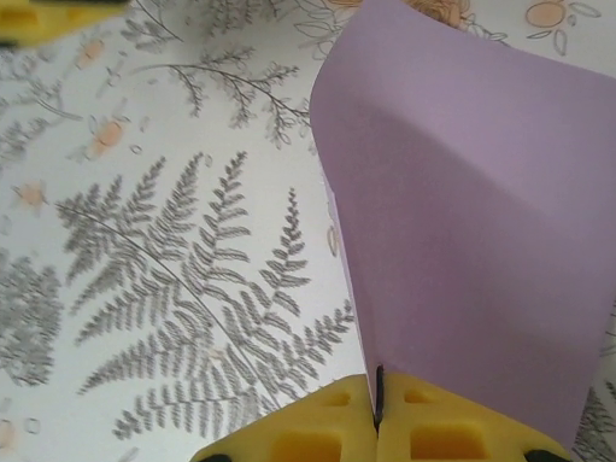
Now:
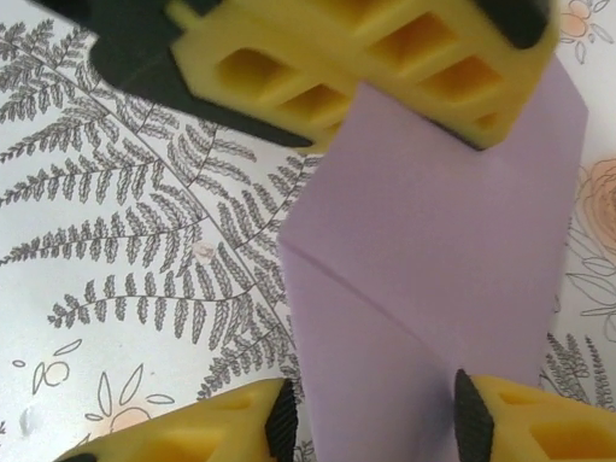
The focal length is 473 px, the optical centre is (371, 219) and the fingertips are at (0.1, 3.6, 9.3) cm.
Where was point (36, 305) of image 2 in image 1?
[105, 423]
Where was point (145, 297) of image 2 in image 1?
[177, 404]
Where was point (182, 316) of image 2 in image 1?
[205, 417]
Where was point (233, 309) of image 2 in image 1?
[243, 404]
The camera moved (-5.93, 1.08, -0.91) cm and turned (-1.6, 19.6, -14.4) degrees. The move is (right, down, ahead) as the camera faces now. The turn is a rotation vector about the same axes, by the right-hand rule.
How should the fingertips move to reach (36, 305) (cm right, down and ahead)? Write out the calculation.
Match in image 1: (105, 423)
Lens distortion: small
Corrected for the turn = (105, 423) rotated by (1.6, -19.6, 14.4) degrees = (-229, 354)
Parallax in x = -229 - 36 = -265 px
Pixels from centre = -229 - 371 = -600 px
Depth = (focal length * move right - pixels from centre * move ahead) / parallax = (473 * (-5.93) - (-600) * (-0.91)) / (-265) = (-2804.89 - 546) / (-265) = -3350.89 / (-265) = 12.6 cm
Right of the camera ~ -9.1 cm
Down from the camera ~ 2.3 cm
From the fingertips = (right, down, depth) - fingertips = (-9.1, 2.3, 12.6) - (0.1, 3.6, 9.3) = (-9.2, -1.3, 3.3) cm
Would the fingertips close on that exact spot? no
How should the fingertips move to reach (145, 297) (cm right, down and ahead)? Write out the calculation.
Match in image 1: (177, 404)
Lens distortion: small
Corrected for the turn = (177, 404) rotated by (1.6, -19.6, 14.4) degrees = (-103, 344)
Parallax in x = -103 - 145 = -248 px
Pixels from centre = -103 - 371 = -474 px
Depth = (focal length * move right - pixels from centre * move ahead) / parallax = (473 * (-5.93) - (-474) * (-0.91)) / (-248) = (-2804.89 - 431.34) / (-248) = -3236.23 / (-248) = 13.0 cm
Right of the camera = (x - centre x) * depth / focal length = (145 - 371) * 13.0 / 473 = -6.2 cm
Down from the camera = (y - centre y) * depth / focal length = (297 - 219) * 13.0 / 473 = 2.1 cm
From the fingertips = (right, down, depth) - fingertips = (-6.2, 2.1, 13.0) - (0.1, 3.6, 9.3) = (-6.3, -1.5, 3.7) cm
Would the fingertips close on that exact spot? no
